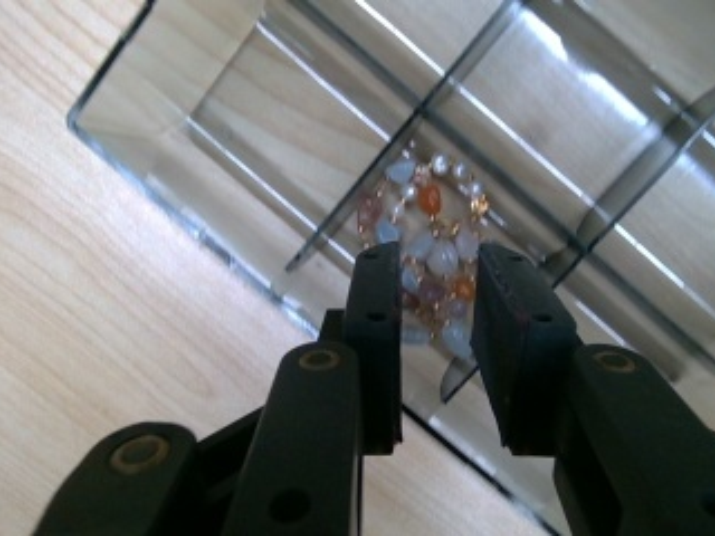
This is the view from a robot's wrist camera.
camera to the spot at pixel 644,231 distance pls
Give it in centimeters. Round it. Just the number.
14
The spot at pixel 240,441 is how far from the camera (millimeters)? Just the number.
68
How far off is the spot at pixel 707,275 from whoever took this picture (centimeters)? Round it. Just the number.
14
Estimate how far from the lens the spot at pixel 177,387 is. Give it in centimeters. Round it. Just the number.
18
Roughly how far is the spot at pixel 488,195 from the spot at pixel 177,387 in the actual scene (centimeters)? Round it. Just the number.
13
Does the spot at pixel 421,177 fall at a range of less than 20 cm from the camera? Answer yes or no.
yes
